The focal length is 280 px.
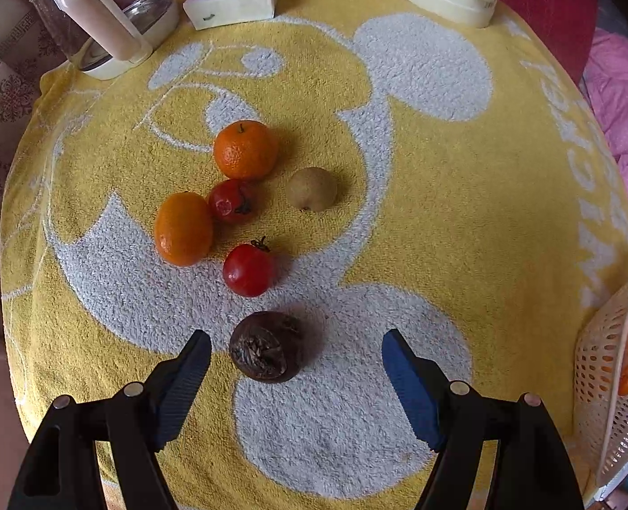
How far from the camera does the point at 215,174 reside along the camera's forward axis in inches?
6.92

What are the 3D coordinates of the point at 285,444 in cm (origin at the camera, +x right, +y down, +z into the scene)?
(-1.6, 11.8, 14.2)

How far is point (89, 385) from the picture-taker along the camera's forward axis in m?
0.152

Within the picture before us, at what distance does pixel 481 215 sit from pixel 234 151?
0.163 meters

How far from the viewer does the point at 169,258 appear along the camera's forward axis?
14.3 centimetres

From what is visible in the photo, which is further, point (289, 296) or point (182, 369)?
point (289, 296)

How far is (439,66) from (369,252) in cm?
18.6

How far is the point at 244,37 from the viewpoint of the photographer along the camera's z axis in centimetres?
20.0

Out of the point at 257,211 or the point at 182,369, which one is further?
the point at 257,211

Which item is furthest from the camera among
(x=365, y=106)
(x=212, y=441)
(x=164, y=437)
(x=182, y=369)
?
(x=365, y=106)

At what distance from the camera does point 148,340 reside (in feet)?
0.520

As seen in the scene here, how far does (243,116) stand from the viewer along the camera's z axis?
0.181 metres

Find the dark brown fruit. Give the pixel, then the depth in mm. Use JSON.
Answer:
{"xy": [268, 348], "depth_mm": 132}

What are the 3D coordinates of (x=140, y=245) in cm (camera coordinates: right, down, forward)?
(-12.5, -0.8, 17.1)

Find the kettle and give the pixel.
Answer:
[104, 28]

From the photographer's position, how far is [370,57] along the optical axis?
0.186 metres

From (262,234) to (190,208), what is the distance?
0.047 meters

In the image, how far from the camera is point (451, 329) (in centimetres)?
15.0

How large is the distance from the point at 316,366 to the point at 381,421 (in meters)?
0.055
